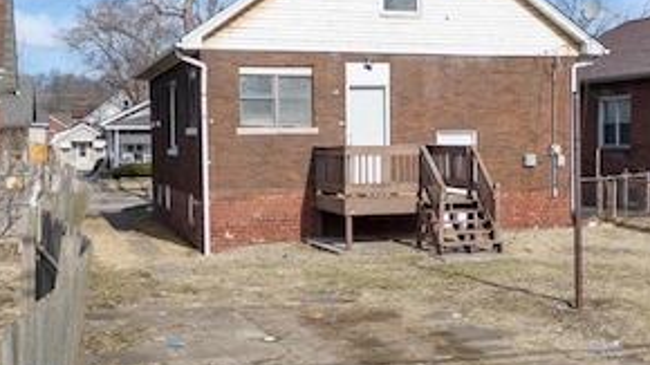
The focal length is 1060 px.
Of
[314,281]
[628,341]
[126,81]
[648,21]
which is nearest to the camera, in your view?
[628,341]

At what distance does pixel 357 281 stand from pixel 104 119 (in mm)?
62732

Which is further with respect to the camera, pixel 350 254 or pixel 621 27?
pixel 621 27

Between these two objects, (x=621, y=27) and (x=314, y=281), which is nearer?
(x=314, y=281)

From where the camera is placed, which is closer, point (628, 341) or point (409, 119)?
point (628, 341)

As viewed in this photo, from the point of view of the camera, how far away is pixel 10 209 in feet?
31.0

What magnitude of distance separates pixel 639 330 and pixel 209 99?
10828 mm

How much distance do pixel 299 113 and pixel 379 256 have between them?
382 centimetres

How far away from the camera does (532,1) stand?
2156 cm

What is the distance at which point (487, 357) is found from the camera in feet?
33.0

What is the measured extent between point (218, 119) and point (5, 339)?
633 inches

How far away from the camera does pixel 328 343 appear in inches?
430

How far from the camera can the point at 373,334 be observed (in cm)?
1135

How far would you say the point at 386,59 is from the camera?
2090 centimetres

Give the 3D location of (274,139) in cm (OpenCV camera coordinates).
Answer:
(-95, -82, 2040)

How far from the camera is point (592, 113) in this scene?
30.9 metres

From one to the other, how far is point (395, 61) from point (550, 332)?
34.7ft

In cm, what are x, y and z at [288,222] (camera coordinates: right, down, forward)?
(-70, 77, 2060)

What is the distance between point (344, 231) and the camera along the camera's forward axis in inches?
831

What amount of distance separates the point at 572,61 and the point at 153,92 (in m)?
11.7

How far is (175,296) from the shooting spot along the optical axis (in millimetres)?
14432

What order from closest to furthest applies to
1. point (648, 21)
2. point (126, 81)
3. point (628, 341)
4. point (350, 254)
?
point (628, 341)
point (350, 254)
point (648, 21)
point (126, 81)

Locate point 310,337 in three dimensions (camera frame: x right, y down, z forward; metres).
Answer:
(-0.15, 1.63, 11.33)
